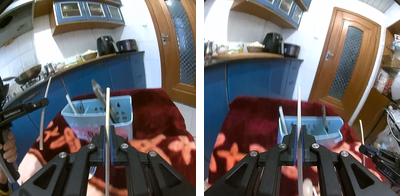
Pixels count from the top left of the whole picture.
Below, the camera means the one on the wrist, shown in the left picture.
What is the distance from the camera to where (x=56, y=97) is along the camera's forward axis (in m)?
0.689

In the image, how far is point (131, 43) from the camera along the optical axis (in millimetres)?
1112

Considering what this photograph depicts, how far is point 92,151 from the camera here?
0.232 feet

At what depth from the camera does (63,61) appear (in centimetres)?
110.2

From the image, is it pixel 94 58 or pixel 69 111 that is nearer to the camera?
pixel 69 111

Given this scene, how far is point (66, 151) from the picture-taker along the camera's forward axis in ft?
0.789

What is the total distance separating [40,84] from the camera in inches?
23.30

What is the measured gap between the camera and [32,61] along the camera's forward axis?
867 millimetres

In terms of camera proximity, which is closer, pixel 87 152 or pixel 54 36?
pixel 87 152

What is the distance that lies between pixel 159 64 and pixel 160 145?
4.441ft

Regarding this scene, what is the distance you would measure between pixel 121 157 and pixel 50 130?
0.407 meters

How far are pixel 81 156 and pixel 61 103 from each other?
0.720 m

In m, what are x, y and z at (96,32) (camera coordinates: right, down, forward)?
(-0.048, -1.080, 1.250)

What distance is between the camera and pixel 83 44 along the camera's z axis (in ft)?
3.935

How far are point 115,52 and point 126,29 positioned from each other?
0.625 metres

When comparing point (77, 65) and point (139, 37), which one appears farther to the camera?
point (139, 37)

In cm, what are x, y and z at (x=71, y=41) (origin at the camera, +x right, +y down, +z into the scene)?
(-38.1, -79.2, 109.1)
